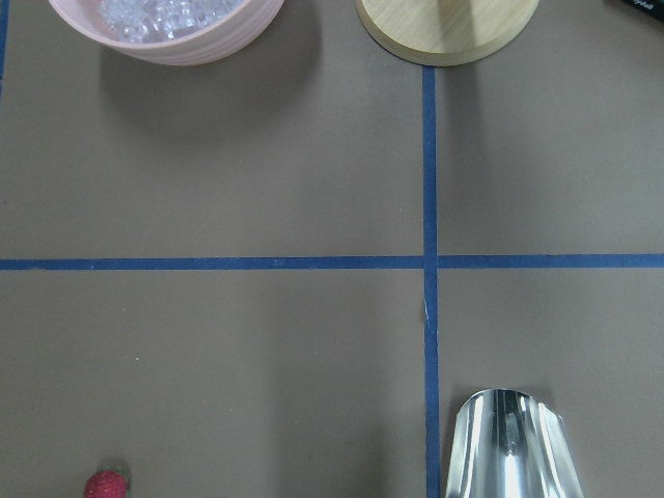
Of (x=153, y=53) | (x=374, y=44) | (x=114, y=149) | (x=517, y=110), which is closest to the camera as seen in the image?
(x=153, y=53)

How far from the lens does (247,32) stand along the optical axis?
36.0cm

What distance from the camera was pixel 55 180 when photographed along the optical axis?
0.430 metres

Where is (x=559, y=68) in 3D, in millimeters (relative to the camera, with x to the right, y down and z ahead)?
(174, -137, 367)

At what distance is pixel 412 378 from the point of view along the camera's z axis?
0.363 meters

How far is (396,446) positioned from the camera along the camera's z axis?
1.180 ft

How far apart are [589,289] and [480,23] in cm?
21.7

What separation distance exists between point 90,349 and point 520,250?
360 mm

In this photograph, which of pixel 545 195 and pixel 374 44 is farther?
pixel 374 44

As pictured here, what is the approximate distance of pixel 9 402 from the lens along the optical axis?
1.367ft

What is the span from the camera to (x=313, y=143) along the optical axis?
1.291 feet

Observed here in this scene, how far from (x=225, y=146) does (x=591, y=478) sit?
0.375m

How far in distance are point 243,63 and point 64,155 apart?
0.182 metres

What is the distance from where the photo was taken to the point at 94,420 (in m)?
0.402

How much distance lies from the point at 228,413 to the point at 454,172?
0.857 feet

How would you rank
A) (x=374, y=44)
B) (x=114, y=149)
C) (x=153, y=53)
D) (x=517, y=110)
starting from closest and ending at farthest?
1. (x=153, y=53)
2. (x=517, y=110)
3. (x=374, y=44)
4. (x=114, y=149)

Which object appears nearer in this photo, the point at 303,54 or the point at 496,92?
the point at 496,92

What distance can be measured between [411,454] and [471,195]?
0.201m

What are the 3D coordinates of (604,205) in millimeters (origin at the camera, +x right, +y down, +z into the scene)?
(199, -31, 353)

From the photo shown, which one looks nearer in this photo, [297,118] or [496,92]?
[496,92]

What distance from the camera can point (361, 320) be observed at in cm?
37.3

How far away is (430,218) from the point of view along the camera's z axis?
0.372 meters

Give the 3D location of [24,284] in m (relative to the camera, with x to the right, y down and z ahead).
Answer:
(-0.275, 0.033, 0.425)
